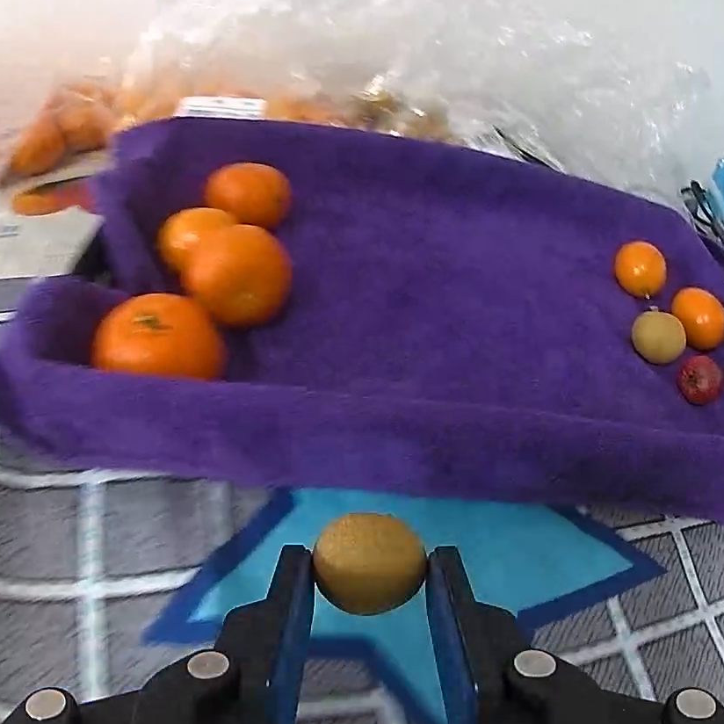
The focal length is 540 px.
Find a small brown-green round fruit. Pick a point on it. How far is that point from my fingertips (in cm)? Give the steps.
Where the fingertips would meet: at (367, 565), depth ≈ 13.1 cm
Small brown-green round fruit: at (371, 562), depth ≈ 11.3 cm
Forward = object depth - fingertip depth = 11.3 - 13.1 = -1.8 cm
Right of the fingertips ≈ 0.1 cm
Down from the fingertips ≈ -0.5 cm
Straight-line distance = sqrt(forward^2 + right^2 + down^2) = sqrt((-1.8)^2 + 0.1^2 + (-0.5)^2) = 1.9 cm
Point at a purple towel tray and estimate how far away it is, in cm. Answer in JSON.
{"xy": [422, 430], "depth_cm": 15.5}
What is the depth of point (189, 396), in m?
0.145
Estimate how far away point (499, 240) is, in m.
0.284
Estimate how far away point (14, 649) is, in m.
0.120
